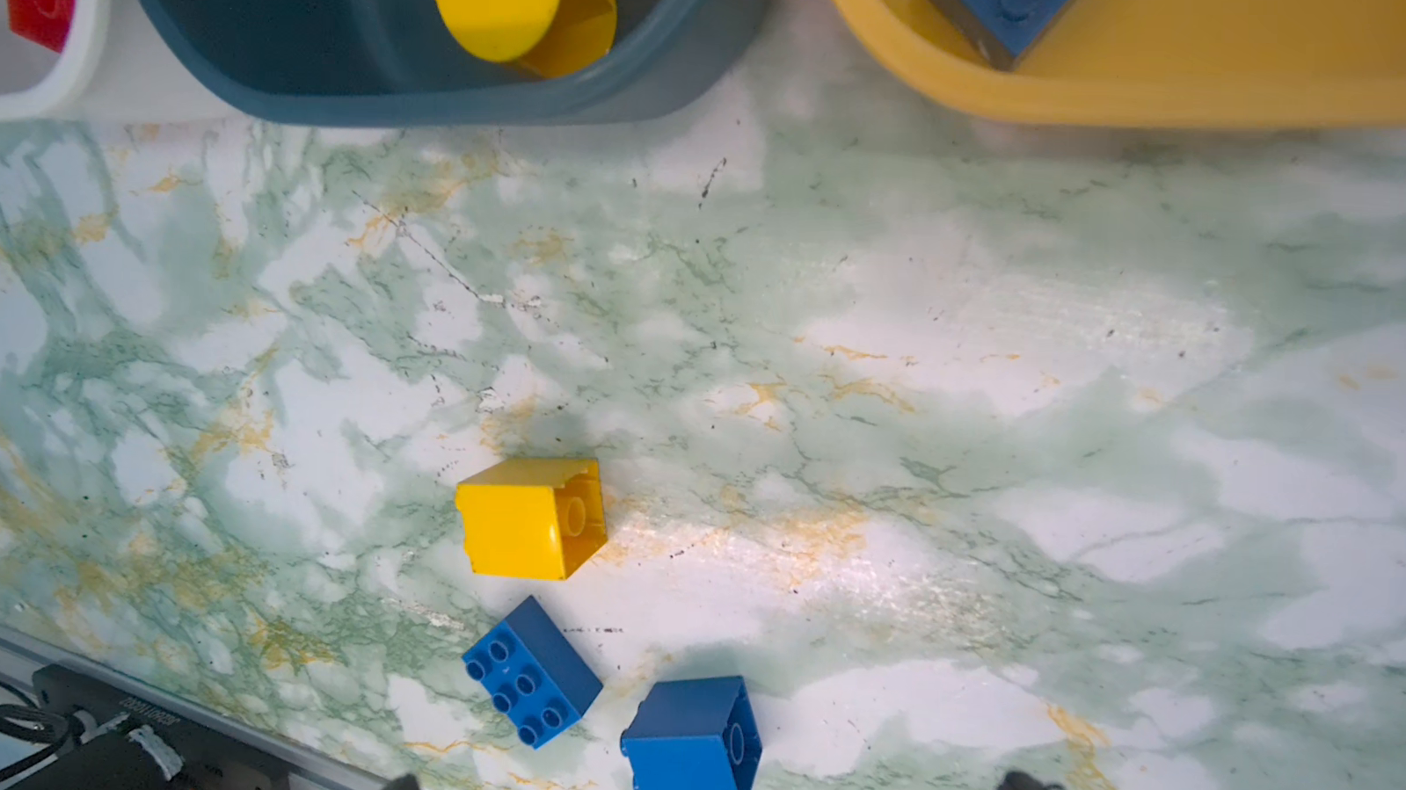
Ignore everything else; how wide is the blue brick near (538, 681)? [cm] Answer: 4.7
So how far is the blue brick near (538, 681) from the yellow brick near (532, 510)? [cm] Answer: 7.6
I need to know which is nearer the camera, the blue brick near (538, 681) or the yellow brick near (532, 510). Answer: yellow brick
Distance of the dark teal-grey plastic tub from the lens? [cm] Answer: 17.7
